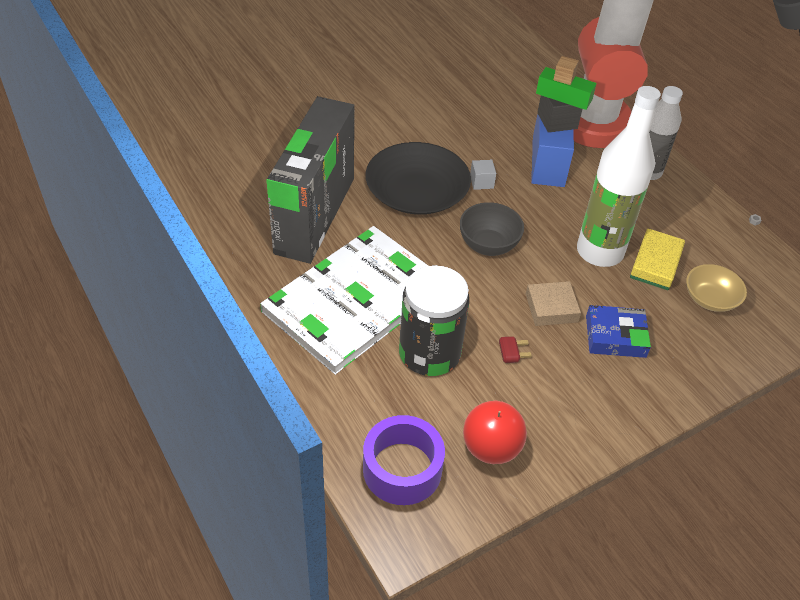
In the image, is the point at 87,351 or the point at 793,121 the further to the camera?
the point at 793,121

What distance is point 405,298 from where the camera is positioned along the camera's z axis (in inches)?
45.94

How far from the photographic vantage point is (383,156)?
149.6 cm

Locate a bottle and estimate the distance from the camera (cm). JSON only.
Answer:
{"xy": [665, 128], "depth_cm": 144.5}

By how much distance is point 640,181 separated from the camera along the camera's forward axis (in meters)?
1.26

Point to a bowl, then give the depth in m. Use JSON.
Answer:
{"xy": [418, 177], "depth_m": 1.502}

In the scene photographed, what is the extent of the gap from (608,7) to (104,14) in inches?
39.33

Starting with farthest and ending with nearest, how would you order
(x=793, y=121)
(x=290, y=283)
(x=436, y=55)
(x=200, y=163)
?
(x=793, y=121)
(x=436, y=55)
(x=200, y=163)
(x=290, y=283)

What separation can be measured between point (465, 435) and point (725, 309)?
46.3 cm

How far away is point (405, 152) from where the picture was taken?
1.51 metres

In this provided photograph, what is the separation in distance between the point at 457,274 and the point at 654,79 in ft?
6.46

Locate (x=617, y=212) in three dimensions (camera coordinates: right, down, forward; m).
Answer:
(0.318, -0.128, 1.303)

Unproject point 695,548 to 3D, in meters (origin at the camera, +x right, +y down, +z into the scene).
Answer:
(0.602, 0.506, 1.815)

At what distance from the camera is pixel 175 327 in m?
1.00

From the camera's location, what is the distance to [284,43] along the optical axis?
1746mm

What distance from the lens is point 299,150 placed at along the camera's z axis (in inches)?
51.30

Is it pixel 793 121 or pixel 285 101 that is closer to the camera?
pixel 285 101

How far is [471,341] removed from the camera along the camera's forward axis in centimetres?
128.3

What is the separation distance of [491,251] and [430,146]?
258 millimetres
